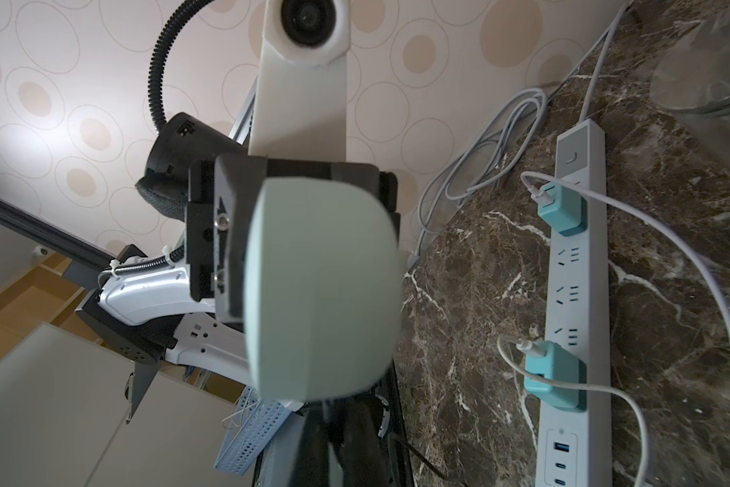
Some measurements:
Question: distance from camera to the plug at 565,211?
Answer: 0.350 meters.

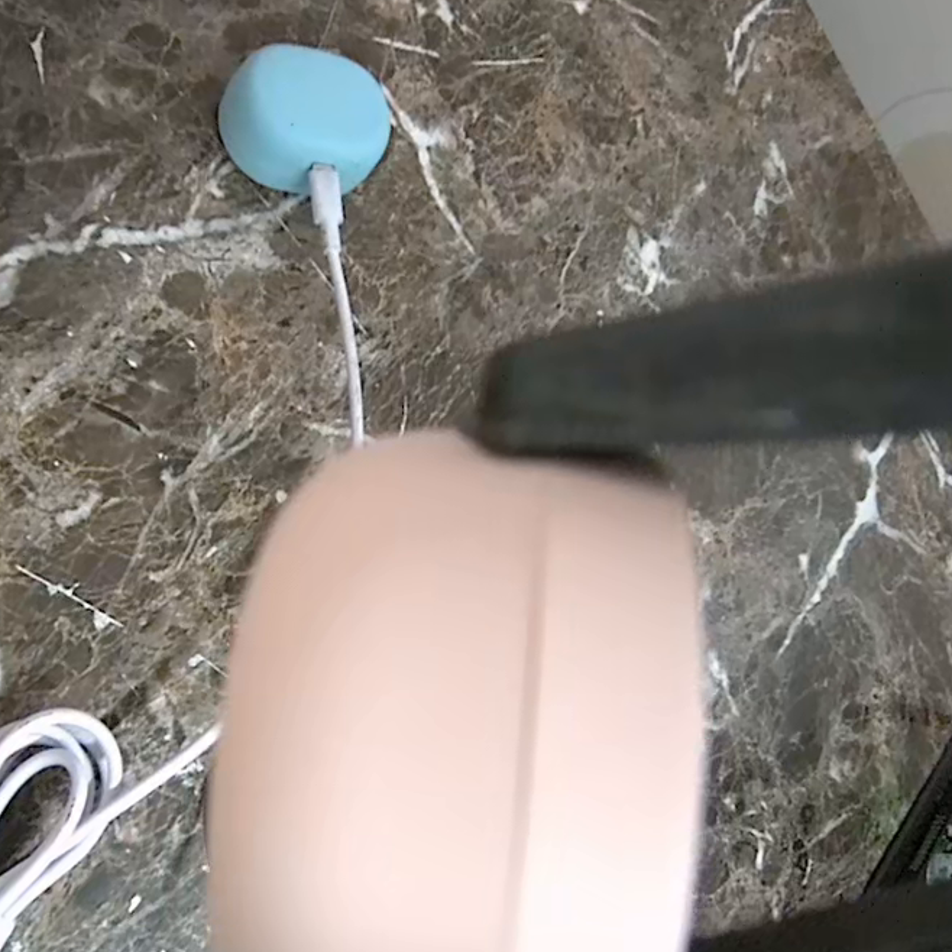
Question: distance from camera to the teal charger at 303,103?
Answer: 0.325 meters.

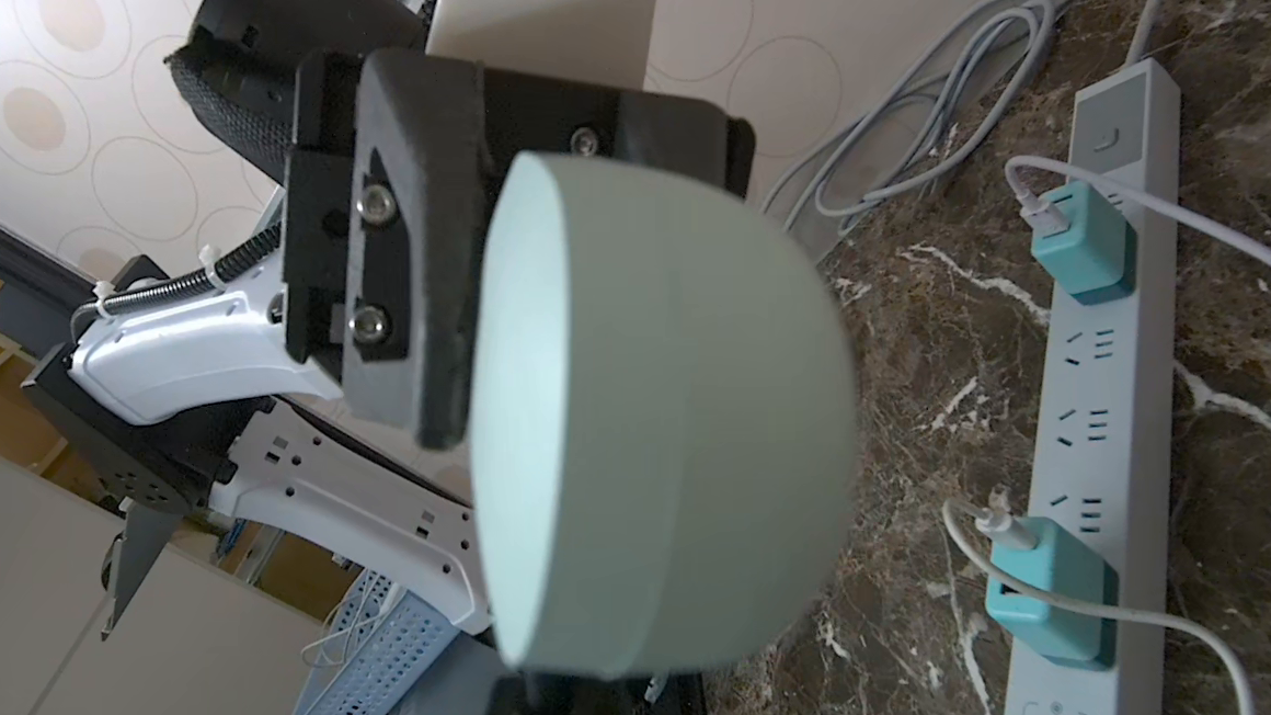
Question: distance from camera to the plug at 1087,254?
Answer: 0.350 meters.

